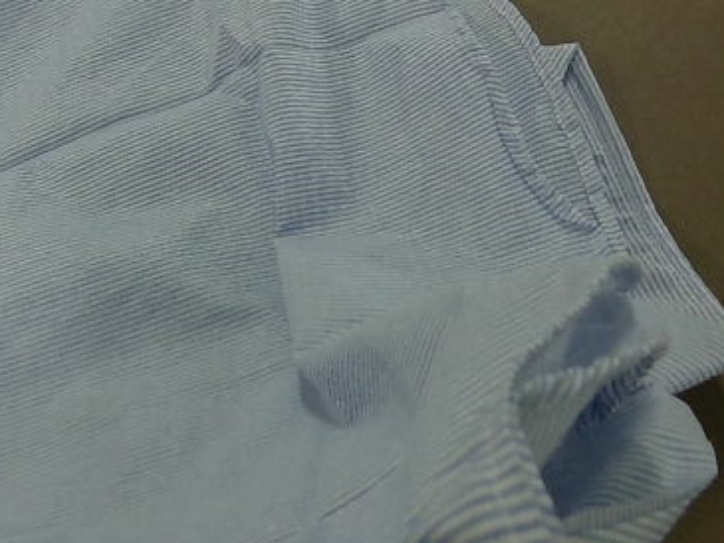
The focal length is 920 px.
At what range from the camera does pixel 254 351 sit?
395 millimetres

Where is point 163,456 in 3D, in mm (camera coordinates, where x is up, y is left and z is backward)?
(-77, 83, -389)

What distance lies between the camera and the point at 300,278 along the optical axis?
1.257 ft

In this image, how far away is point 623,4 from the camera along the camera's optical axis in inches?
15.50

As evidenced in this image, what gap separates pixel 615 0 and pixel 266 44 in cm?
15.8

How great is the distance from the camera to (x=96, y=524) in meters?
0.38

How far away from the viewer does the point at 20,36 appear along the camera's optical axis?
46.5 cm

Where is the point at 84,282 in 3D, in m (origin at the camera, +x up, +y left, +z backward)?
(-0.005, 0.125, -0.412)

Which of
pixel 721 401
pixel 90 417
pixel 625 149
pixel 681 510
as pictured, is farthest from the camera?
pixel 90 417

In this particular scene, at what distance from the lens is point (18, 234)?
430mm

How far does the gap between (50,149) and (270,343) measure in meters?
0.15

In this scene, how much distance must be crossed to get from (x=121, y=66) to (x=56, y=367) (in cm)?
14.9

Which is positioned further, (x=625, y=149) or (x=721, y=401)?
(x=625, y=149)

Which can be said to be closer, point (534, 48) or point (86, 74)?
point (534, 48)

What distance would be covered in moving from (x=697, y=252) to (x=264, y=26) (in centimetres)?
21.5

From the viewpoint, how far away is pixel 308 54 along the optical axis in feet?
1.35

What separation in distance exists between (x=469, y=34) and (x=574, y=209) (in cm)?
9.0

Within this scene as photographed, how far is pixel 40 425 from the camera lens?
40.7 cm

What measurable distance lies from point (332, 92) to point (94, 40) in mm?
135

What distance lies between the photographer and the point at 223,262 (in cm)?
40.6

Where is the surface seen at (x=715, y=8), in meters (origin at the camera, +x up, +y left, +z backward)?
(0.111, -0.150, -0.384)

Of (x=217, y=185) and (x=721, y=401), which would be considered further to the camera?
(x=217, y=185)

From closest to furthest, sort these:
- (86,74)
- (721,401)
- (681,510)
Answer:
(681,510), (721,401), (86,74)
